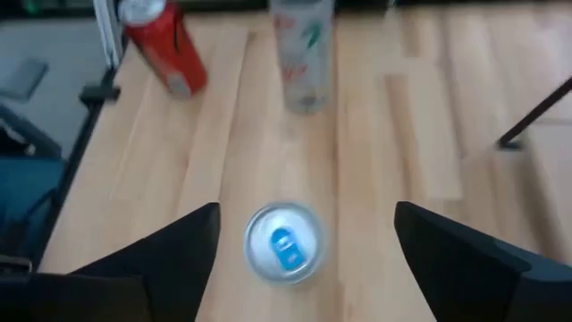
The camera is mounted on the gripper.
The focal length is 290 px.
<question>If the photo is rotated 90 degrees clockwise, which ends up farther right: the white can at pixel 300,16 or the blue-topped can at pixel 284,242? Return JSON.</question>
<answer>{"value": "the white can"}</answer>
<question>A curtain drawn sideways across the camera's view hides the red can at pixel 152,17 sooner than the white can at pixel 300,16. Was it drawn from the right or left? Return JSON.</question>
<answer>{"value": "left"}</answer>
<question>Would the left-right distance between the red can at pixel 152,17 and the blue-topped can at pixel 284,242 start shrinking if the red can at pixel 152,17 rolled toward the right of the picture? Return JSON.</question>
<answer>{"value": "yes"}</answer>
